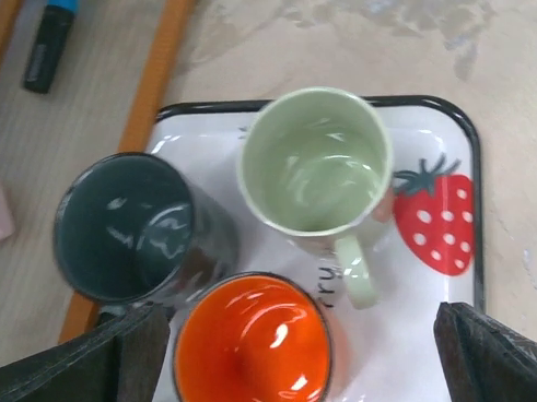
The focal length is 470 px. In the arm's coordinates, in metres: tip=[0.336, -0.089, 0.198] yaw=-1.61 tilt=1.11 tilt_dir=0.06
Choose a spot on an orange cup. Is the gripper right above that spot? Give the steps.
Orange cup: at (254, 341)
Where the gripper would land: (365, 344)
Error right in the image: about -0.075 m
Error up in the image: about 0.001 m
Image right, in the arm's axes = (cos(yaw), sin(yaw)) = (cos(-1.61), sin(-1.61)) = (-0.039, -0.999)
Image up, in the arm's axes = (-sin(yaw), cos(yaw)) = (0.999, -0.039)
Move = error right * image right + error up * image up = -0.075 * (-0.039, -0.999) + 0.001 * (0.999, -0.039) = (0.004, 0.075) m
Goal = tip + move = (0.336, -0.089) + (0.004, 0.075) = (0.340, -0.014) m
Length of the move = sqrt(0.004^2 + 0.075^2) = 0.075 m
Lined up (within 0.02 m)? 0.075 >= 0.02, so no
